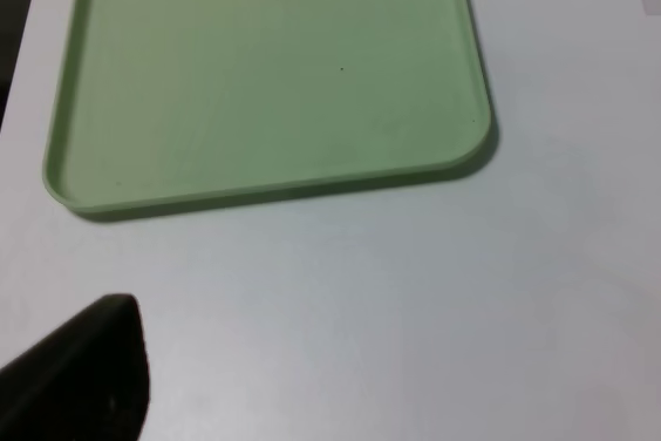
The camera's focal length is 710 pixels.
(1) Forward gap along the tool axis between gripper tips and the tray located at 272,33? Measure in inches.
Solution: About 13.7 inches, forward only.
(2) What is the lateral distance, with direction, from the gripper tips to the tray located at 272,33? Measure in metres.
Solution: Roughly 0.071 metres left for the tray located at 272,33.
